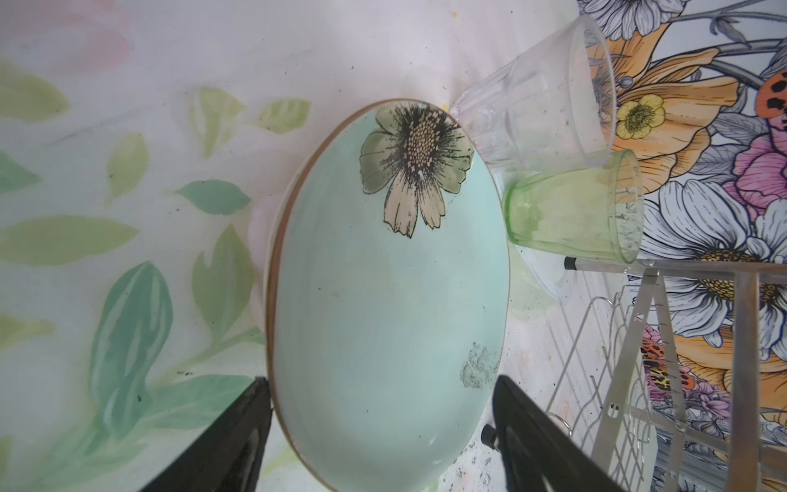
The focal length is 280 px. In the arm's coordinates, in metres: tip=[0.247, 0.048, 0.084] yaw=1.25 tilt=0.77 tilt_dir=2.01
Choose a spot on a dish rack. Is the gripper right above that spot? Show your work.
Dish rack: at (613, 424)
Spot straight below the gripper: (303, 338)
Error right in the picture ≈ 0.225 m
Error up in the picture ≈ -0.084 m
Picture right, in the arm's axes = (cos(yaw), sin(yaw)) = (cos(1.25), sin(1.25)) = (0.315, 0.949)
Picture up, in the arm's axes = (-sin(yaw), cos(yaw)) = (-0.949, 0.315)
Move = error right * picture right + error up * picture up = 0.225 * (0.315, 0.949) + (-0.084) * (-0.949, 0.315) = (0.151, 0.187) m
Goal = tip + move = (0.247, 0.048) + (0.151, 0.187) = (0.398, 0.235) m
Distance to move = sqrt(0.151^2 + 0.187^2) = 0.240 m
Lined up (within 0.02 m)? 0.240 >= 0.02, so no
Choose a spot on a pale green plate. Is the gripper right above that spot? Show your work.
Pale green plate: at (386, 303)
Spot straight below the gripper: (303, 338)
Error right in the picture ≈ 0.042 m
Error up in the picture ≈ 0.017 m
Picture right, in the arm's axes = (cos(yaw), sin(yaw)) = (cos(1.25), sin(1.25)) = (0.315, 0.949)
Picture up, in the arm's axes = (-sin(yaw), cos(yaw)) = (-0.949, 0.315)
Move = error right * picture right + error up * picture up = 0.042 * (0.315, 0.949) + 0.017 * (-0.949, 0.315) = (-0.003, 0.045) m
Goal = tip + move = (0.247, 0.048) + (-0.003, 0.045) = (0.244, 0.093) m
Distance to move = sqrt((-0.003)^2 + 0.045^2) = 0.045 m
Lined up (within 0.02 m)? 0.045 >= 0.02, so no
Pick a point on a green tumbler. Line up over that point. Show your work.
Green tumbler: at (572, 212)
Spot straight below the gripper: (303, 338)
Error right in the picture ≈ 0.185 m
Error up in the picture ≈ 0.073 m
Picture right, in the arm's axes = (cos(yaw), sin(yaw)) = (cos(1.25), sin(1.25)) = (0.315, 0.949)
Picture up, in the arm's axes = (-sin(yaw), cos(yaw)) = (-0.949, 0.315)
Move = error right * picture right + error up * picture up = 0.185 * (0.315, 0.949) + 0.073 * (-0.949, 0.315) = (-0.011, 0.199) m
Goal = tip + move = (0.247, 0.048) + (-0.011, 0.199) = (0.236, 0.247) m
Distance to move = sqrt((-0.011)^2 + 0.199^2) = 0.199 m
Lined up before the move (within 0.02 m)? 0.199 >= 0.02, so no
